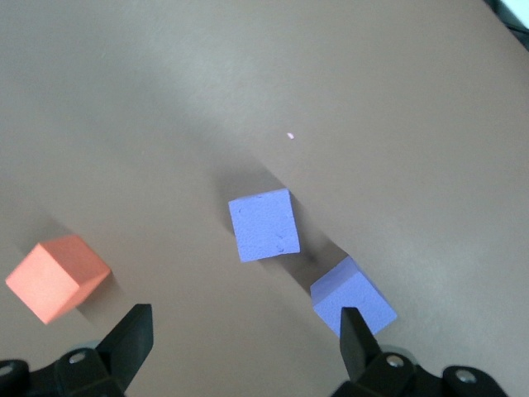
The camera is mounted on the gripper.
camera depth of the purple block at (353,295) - 307mm
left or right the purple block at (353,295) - Right
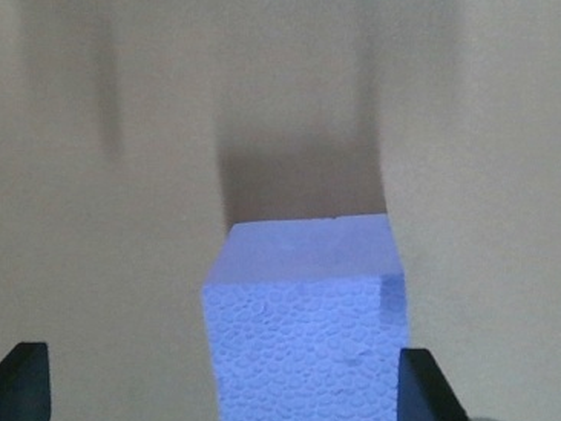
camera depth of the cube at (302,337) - 172mm
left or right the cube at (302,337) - Right
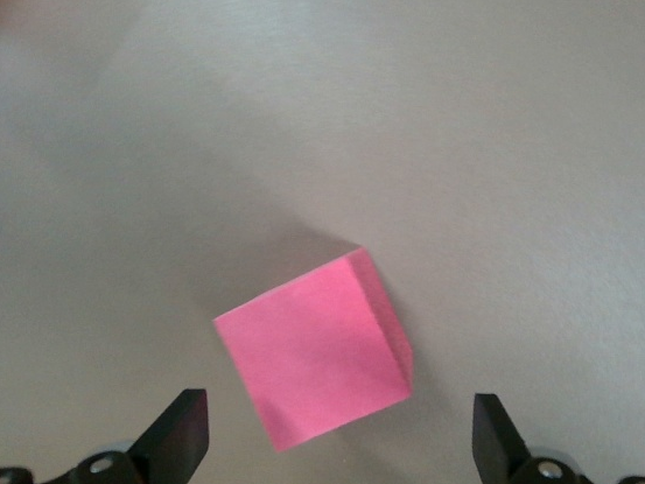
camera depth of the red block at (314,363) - 173mm
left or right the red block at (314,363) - Left
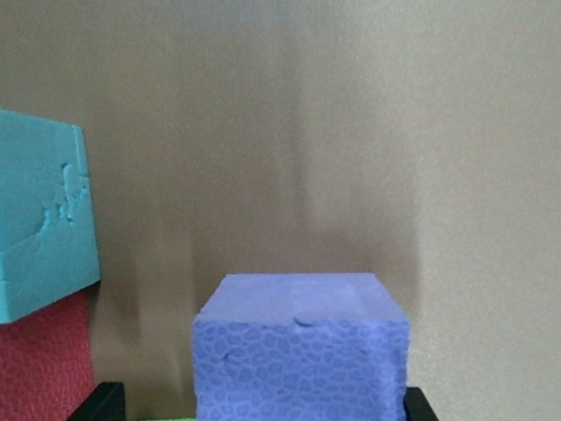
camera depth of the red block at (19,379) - 146mm
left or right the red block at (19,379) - Left
